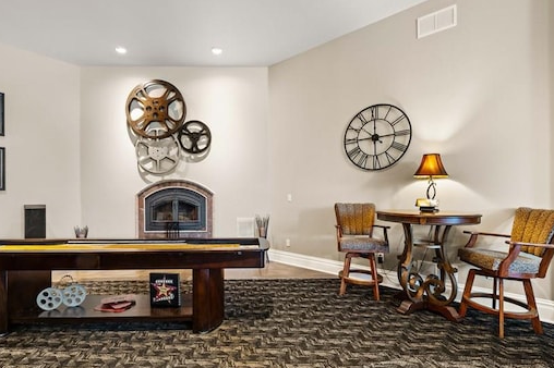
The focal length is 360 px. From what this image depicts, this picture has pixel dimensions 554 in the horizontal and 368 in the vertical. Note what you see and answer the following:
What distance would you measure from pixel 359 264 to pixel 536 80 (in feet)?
8.90

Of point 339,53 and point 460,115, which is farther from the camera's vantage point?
point 339,53

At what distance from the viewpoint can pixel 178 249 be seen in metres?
2.68

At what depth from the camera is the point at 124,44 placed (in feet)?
16.5

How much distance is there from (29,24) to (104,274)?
3334 mm

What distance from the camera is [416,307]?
3410 millimetres

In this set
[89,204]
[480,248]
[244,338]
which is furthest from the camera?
[89,204]

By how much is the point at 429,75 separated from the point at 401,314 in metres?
2.60

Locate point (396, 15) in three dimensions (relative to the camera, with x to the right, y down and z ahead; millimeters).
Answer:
(1410, -2002, 4486)

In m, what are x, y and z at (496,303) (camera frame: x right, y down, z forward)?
(2.08, 1.14, 3.54)

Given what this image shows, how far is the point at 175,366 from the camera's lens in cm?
225

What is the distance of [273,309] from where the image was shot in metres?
3.42

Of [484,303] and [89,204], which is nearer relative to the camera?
[484,303]

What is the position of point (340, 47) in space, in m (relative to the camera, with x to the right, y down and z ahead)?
(0.86, -1.87, 5.09)

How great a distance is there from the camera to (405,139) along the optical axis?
4.37 m

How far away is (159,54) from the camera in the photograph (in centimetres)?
542

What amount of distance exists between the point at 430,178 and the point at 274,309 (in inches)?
81.1

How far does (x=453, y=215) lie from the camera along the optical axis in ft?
10.9

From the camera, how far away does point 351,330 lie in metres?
2.94

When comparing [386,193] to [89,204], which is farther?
[89,204]

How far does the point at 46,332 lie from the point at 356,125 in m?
4.07

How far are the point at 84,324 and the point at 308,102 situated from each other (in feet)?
13.3

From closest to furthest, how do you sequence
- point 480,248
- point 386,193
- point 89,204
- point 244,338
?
1. point 244,338
2. point 480,248
3. point 386,193
4. point 89,204
